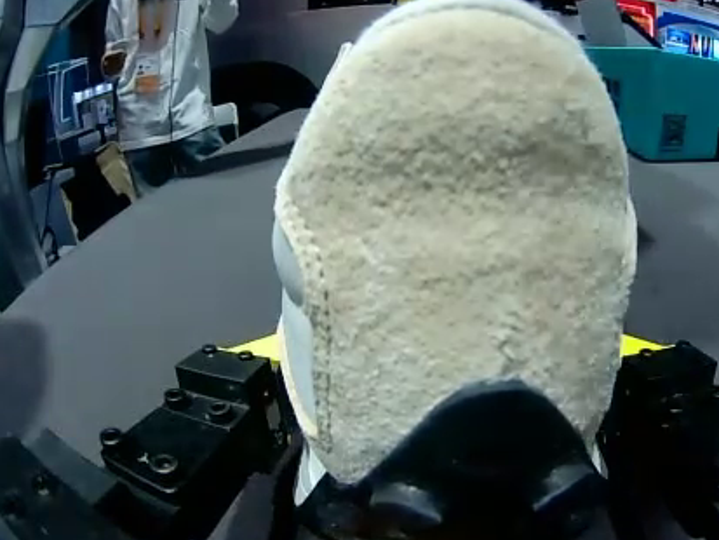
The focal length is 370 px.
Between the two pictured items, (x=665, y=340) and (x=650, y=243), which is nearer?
(x=665, y=340)

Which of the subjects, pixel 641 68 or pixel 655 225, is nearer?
pixel 655 225

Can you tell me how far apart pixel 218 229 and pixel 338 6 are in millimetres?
2521

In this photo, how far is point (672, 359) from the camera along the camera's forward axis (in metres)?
0.06

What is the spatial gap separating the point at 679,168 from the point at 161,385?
1.671 feet

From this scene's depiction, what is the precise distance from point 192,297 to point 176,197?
0.730 ft

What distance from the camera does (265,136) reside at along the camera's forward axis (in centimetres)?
63.6

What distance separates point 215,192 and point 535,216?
39.1 cm

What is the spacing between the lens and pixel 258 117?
2487 mm

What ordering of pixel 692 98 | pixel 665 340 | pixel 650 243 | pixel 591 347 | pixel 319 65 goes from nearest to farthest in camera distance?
1. pixel 591 347
2. pixel 665 340
3. pixel 650 243
4. pixel 692 98
5. pixel 319 65

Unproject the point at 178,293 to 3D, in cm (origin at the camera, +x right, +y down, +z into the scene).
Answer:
(-11.7, 2.0, 21.8)

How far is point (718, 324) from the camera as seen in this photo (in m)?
0.12

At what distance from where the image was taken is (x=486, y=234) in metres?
0.05

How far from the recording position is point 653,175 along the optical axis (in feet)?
0.94

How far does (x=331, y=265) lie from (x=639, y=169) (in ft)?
1.34

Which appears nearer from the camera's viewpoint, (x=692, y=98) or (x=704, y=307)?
(x=704, y=307)

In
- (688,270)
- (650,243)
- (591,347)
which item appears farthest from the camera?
(650,243)

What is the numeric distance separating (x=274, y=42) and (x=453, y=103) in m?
2.77

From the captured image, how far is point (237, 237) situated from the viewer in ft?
0.92

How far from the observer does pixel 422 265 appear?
0.05m

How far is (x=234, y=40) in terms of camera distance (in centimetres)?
225.9

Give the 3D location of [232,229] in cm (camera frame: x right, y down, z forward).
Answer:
(-10.6, -2.9, 29.4)

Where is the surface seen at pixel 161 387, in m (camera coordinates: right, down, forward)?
(-0.096, 0.059, 0.151)
